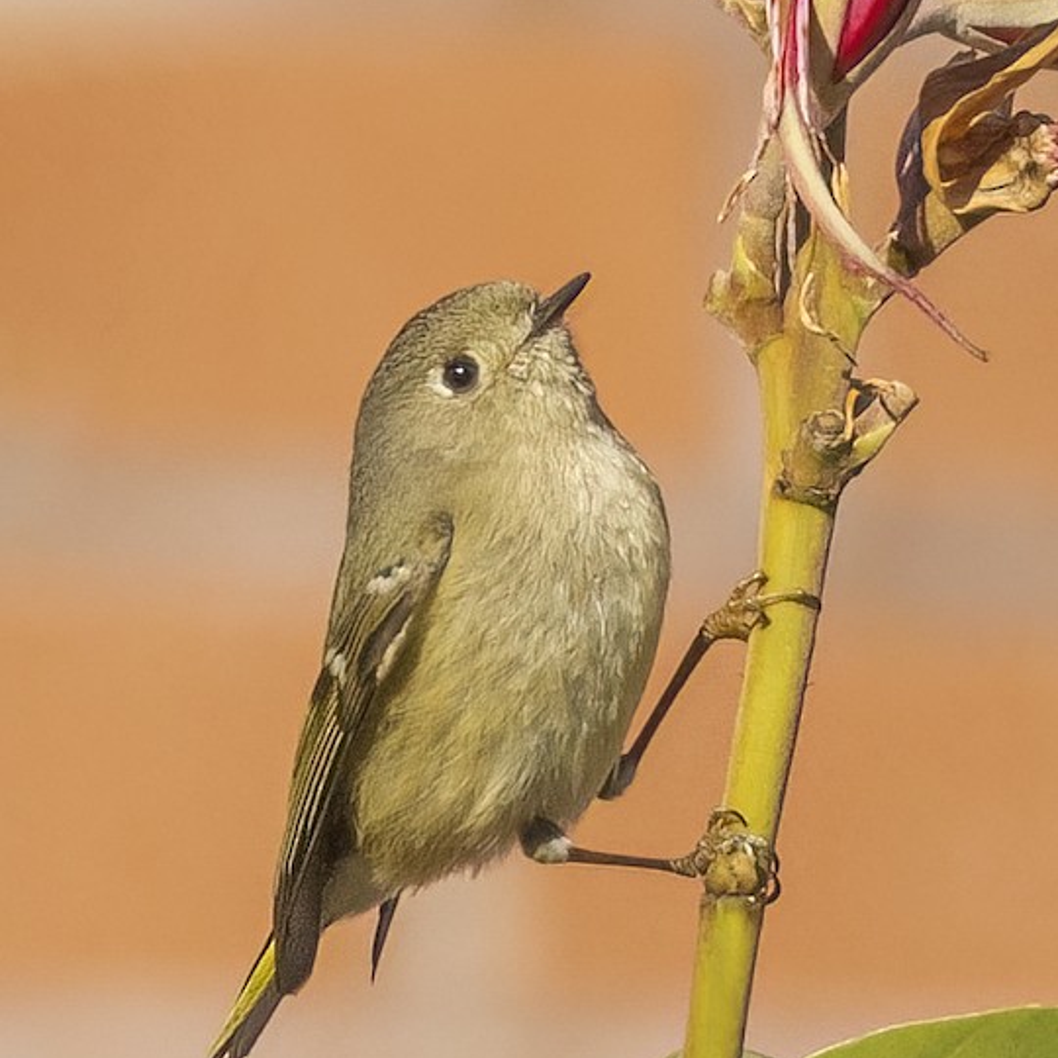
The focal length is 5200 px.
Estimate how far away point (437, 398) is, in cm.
55.7
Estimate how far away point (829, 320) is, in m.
0.311
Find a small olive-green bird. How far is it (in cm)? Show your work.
Position in the image: (467, 627)
Edge pixels: (241, 1057), (578, 275)
Apparent span = sqrt((578 - 241)^2 + (1057 - 275)^2) = 852 px
True span: about 8.8 cm
Depth = focal length * true span / apparent span = 5200 * 8.8 / 852 = 53.7 cm
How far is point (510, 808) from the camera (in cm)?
51.6
